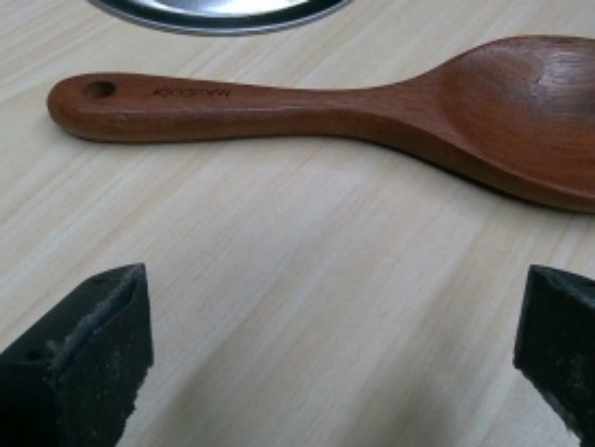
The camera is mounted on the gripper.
length (the handle @ 109,107):
99 millimeters
the handle @ 109,107 camera depth:
145 millimeters
the handle @ 109,107 grip opening:
17 millimeters
depth reading for the wooden spoon:
160 millimeters
